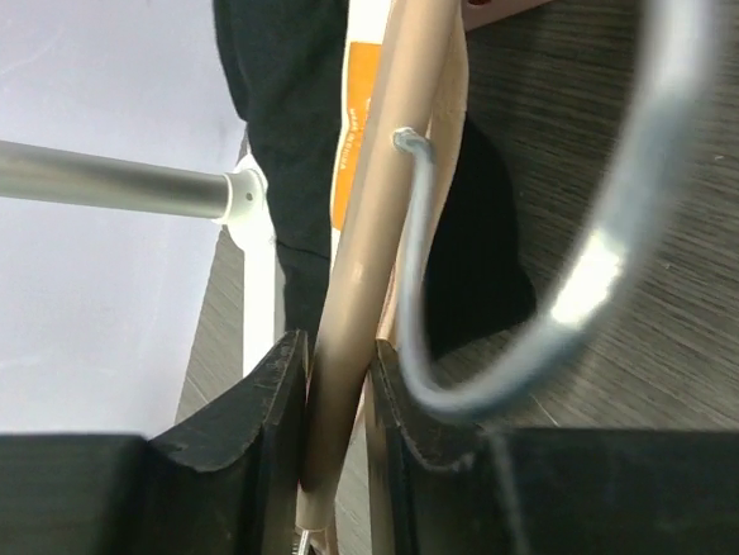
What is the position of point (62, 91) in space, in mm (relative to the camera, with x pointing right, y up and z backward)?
(-200, 121, -345)

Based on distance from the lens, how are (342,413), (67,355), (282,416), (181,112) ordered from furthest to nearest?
(67,355) > (181,112) > (342,413) > (282,416)

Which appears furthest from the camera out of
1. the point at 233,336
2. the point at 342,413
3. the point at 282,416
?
the point at 233,336

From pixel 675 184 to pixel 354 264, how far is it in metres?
0.122

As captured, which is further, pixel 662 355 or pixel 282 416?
pixel 662 355

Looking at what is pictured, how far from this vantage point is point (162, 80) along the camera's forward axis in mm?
382

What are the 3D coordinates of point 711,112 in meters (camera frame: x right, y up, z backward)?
(0.103, 0.050, -0.170)

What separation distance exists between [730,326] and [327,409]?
5.00 inches

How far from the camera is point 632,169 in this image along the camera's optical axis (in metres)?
0.187

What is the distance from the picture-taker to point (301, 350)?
0.126 meters

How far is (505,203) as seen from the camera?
0.221 meters

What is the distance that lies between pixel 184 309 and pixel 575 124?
0.375m

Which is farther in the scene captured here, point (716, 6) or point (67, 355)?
point (67, 355)

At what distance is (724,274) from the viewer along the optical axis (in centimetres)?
16.7

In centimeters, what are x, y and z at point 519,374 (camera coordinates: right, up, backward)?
(5.8, -3.8, -21.5)

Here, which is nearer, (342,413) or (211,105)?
(342,413)

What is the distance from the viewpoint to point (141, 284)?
1.450 feet

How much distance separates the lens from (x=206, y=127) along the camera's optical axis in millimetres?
417

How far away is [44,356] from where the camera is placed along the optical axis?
1.369 ft

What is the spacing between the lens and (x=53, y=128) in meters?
0.351

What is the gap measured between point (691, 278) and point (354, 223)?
0.120 meters

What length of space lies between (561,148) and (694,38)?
0.050 m

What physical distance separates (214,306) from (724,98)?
31.9cm
